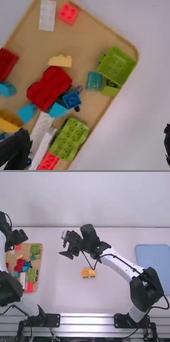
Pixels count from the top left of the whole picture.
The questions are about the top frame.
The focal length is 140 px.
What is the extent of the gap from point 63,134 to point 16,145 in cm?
24.2

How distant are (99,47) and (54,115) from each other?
0.184 metres

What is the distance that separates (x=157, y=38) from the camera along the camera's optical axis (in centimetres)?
32.6

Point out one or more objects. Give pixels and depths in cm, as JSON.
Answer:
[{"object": "orange-yellow block", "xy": [6, 121], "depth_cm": 29.8}, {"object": "pale yellow block", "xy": [60, 61], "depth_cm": 29.2}]

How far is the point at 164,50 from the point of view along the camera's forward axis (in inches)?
12.89

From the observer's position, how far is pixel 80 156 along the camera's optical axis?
13.48 inches

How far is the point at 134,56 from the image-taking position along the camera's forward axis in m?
0.324

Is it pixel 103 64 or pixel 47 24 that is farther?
pixel 47 24

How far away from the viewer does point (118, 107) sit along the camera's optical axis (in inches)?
13.20

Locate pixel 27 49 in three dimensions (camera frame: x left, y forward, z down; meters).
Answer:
(0.127, 0.320, -0.080)

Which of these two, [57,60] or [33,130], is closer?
[57,60]

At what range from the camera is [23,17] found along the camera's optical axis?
30.9 centimetres

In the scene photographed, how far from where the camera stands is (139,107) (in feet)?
1.102

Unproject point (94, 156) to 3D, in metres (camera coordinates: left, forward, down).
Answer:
(-0.024, 0.343, 0.179)

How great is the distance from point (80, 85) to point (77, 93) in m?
0.030

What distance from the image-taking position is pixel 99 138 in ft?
1.115

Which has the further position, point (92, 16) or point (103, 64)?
point (92, 16)

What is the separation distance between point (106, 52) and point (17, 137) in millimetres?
276
